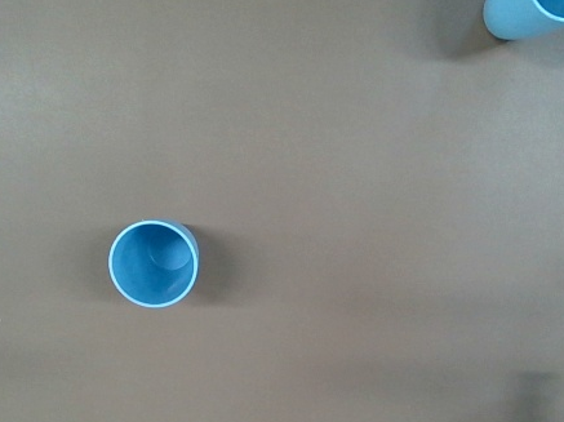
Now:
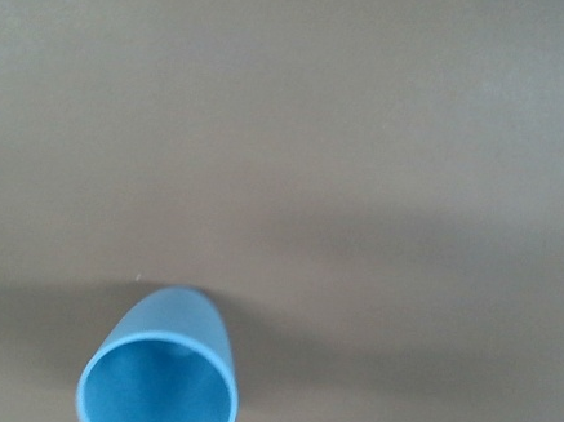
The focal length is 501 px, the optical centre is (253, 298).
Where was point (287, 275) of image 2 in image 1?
[234, 208]
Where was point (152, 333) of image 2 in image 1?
[150, 221]
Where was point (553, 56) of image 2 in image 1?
[371, 56]
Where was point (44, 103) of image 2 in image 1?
[82, 120]
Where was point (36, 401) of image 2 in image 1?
[87, 310]
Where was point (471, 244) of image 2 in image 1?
[347, 175]
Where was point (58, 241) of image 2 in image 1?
[94, 201]
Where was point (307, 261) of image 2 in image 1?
[246, 197]
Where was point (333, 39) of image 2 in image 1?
[240, 63]
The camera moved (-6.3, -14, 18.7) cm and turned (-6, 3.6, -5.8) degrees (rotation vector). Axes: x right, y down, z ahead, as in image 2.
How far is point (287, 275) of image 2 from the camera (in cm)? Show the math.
In image 1: (234, 208)
Lens distortion: small
Corrected for the turn = (234, 208) rotated by (6, -3.6, 5.8) degrees = (214, 149)
Shift in y = 149 − 275 = -126 px
Pixels from centre = 149 − 298 = -149 px
Depth = (focal length × move down − pixels from centre × move ahead) ÷ shift = (501 × (-14) − (-149) × 18.7) ÷ (-126) = (-7014 − (-2786.3)) ÷ (-126) = -4227.7 ÷ (-126) = 33.6 cm
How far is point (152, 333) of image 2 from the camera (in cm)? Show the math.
In image 1: (150, 221)
Lens distortion: small
Corrected for the turn = (150, 221) rotated by (6, -3.6, 5.8) degrees = (125, 153)
Shift in y = 153 − 333 = -180 px
Pixels from centre = 153 − 298 = -145 px
Depth = (focal length × move down − pixels from centre × move ahead) ÷ shift = (501 × (-14) − (-145) × 18.7) ÷ (-180) = (-7014 − (-2711.5)) ÷ (-180) = -4302.5 ÷ (-180) = 23.9 cm
